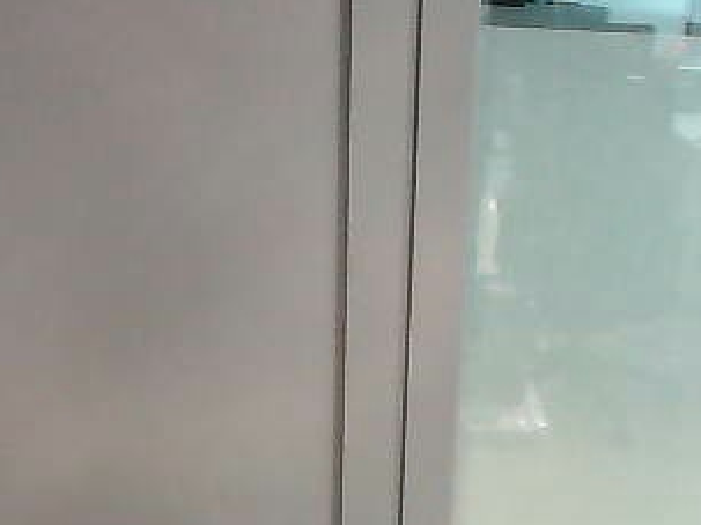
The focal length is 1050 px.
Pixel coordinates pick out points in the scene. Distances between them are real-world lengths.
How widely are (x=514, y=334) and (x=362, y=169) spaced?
0.348 feet

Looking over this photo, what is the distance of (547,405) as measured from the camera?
0.489 metres

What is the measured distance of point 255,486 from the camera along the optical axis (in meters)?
0.497

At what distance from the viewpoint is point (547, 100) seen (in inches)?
18.31

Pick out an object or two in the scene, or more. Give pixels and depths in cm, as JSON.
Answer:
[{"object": "grey panel", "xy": [98, 350], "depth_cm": 49.5}]

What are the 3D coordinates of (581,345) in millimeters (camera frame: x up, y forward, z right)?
(-39, 483, 108)

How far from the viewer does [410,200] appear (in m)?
0.454

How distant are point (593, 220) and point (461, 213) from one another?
6.7 cm

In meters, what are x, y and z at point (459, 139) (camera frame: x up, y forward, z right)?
(0.051, 0.443, 0.046)

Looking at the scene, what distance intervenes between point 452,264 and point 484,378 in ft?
0.217

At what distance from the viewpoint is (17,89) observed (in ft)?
1.560

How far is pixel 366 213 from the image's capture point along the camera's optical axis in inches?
18.00

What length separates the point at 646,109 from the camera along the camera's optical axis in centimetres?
46.3

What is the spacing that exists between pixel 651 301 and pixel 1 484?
1.050ft

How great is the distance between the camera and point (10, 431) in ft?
1.673
